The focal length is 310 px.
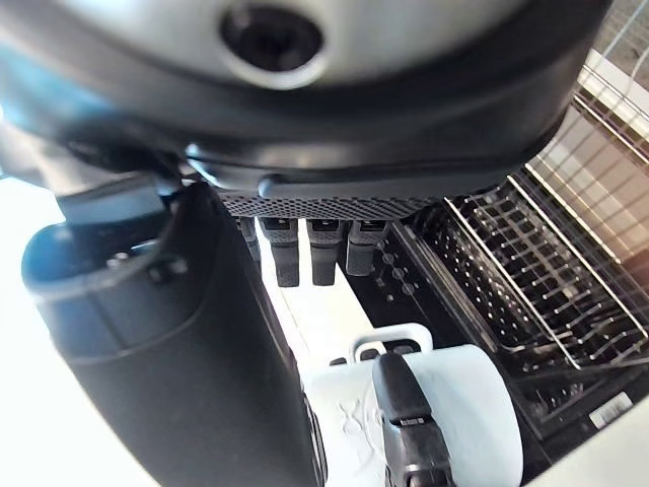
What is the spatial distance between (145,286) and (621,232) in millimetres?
538

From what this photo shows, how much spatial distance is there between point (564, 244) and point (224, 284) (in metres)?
0.496

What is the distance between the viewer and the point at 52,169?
4.8 centimetres

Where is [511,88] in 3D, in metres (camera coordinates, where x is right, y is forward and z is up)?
(0.029, 0.048, 0.026)

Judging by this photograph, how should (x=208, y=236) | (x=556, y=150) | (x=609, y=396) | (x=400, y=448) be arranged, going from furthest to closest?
(x=556, y=150) > (x=609, y=396) > (x=400, y=448) > (x=208, y=236)

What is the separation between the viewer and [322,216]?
100mm

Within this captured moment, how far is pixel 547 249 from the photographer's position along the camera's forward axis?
419 millimetres

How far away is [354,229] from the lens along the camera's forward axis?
0.469 ft

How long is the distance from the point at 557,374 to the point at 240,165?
0.439 meters

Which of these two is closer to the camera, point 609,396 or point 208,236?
point 208,236

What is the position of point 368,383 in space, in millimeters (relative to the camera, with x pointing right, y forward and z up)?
(24, 163, -68)

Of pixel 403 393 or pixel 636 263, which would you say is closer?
pixel 403 393

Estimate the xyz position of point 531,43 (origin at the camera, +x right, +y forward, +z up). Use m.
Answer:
(0.030, 0.043, 0.030)

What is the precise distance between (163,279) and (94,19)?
0.034 metres

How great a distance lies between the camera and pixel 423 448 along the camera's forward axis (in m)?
0.127

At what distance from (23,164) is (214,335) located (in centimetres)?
4.0

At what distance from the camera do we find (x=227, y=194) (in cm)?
7.5

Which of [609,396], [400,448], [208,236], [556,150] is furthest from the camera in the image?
[556,150]

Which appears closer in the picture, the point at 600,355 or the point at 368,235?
the point at 368,235

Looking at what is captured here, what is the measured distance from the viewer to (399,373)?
14.8 cm

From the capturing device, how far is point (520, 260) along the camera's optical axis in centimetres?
42.3

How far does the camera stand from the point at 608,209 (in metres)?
0.405

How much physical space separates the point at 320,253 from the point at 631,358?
0.424 meters
